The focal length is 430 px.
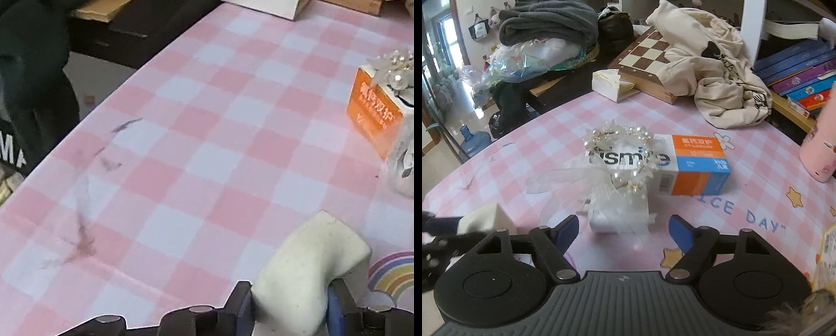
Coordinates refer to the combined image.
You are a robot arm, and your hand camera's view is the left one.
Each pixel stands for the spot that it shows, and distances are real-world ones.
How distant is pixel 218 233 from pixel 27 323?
10.8cm

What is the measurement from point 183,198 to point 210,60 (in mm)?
138

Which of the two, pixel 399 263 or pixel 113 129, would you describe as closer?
pixel 399 263

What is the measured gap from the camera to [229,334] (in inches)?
3.98

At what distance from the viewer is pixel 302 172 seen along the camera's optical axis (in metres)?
0.246

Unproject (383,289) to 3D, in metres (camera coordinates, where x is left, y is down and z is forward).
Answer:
(-0.086, 0.061, 0.192)

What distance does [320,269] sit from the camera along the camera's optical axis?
0.134m

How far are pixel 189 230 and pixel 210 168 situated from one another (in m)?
0.045

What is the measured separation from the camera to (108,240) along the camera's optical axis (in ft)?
0.710

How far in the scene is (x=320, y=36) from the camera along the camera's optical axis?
35.9 centimetres

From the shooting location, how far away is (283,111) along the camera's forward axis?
28.5cm

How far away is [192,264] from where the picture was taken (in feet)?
0.677

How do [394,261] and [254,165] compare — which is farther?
[254,165]

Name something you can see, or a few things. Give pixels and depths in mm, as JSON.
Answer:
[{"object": "cream sponge block", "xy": [306, 283], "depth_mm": 132}]

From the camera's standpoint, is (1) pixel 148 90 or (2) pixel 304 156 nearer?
(2) pixel 304 156

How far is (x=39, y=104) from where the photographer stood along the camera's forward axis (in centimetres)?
36.7

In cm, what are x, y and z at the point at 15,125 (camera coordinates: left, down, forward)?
(20.6, -4.6, 42.2)

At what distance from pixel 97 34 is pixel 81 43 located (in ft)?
0.073
